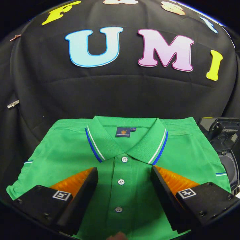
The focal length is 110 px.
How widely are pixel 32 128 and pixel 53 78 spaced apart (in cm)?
55.0

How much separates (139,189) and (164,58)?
28.04 inches

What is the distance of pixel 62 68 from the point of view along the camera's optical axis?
0.545 metres

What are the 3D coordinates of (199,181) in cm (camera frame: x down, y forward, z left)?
(10.3, 10.4, -11.8)

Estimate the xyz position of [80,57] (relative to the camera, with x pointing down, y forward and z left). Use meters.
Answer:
(-0.428, 0.514, 0.234)

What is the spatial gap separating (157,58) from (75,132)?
24.67 inches

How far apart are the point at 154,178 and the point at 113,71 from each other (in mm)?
630

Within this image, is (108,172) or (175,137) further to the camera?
(175,137)

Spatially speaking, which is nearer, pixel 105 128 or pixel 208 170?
pixel 208 170

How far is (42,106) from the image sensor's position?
707 mm

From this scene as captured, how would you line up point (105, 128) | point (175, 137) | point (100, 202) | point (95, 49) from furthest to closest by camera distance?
point (95, 49)
point (105, 128)
point (175, 137)
point (100, 202)

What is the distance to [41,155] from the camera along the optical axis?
0.160m

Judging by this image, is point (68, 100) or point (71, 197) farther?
point (68, 100)

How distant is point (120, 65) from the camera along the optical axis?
562mm

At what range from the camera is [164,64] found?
0.543 meters

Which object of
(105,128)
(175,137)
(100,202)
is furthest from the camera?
(105,128)

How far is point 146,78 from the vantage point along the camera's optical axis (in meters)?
0.609

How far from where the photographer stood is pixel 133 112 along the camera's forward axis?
750 millimetres

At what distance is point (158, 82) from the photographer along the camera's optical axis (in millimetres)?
616

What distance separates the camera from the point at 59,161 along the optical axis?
155 mm

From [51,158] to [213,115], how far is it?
115.3cm

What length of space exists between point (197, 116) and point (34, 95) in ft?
4.329

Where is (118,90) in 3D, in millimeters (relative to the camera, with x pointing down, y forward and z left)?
(-208, 659, 8)
